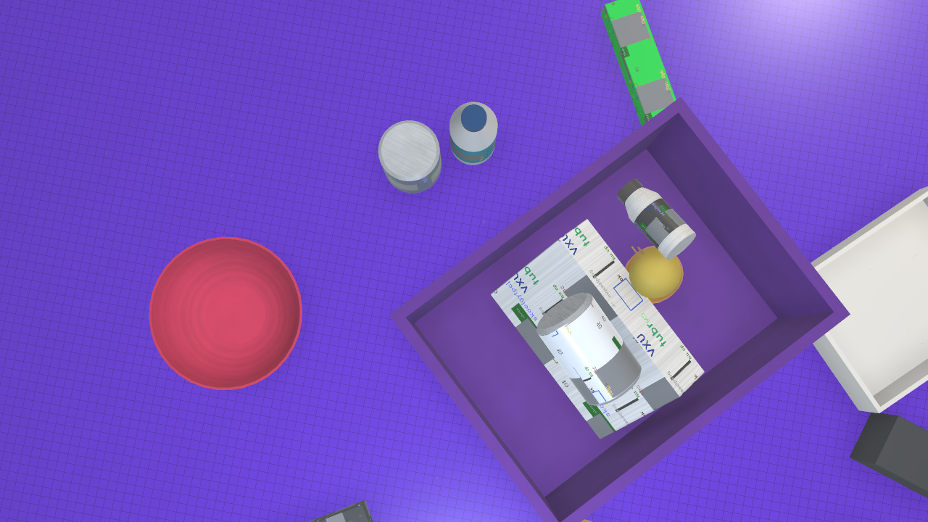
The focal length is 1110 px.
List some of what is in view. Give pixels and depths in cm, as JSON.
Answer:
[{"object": "bottle", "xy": [473, 133], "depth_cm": 130.6}]

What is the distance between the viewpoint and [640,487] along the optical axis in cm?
140.9

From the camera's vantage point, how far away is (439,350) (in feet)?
4.659

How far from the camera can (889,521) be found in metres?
1.405

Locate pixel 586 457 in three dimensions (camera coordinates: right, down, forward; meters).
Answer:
(0.155, 0.248, 1.409)

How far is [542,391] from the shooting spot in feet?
4.645

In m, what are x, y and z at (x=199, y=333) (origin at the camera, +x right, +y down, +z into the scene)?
(-0.337, 0.093, 1.417)

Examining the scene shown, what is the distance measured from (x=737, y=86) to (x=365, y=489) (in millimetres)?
707

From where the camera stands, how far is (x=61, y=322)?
1.426m

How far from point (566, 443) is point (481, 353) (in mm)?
157

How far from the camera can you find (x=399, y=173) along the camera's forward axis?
4.366 feet

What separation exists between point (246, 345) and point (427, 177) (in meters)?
0.319

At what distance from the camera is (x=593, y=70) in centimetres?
145.3

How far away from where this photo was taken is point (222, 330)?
1.421 m

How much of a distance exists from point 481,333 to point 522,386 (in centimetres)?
8.5
